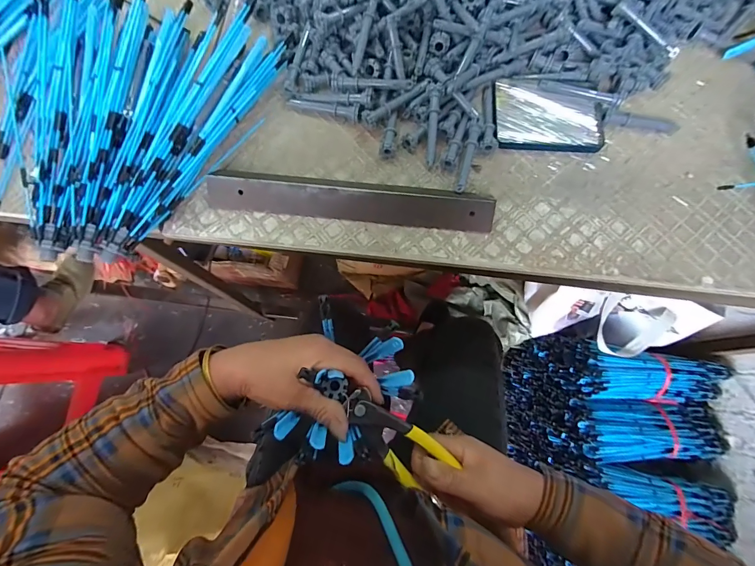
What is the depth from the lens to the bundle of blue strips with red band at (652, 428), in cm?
70.9
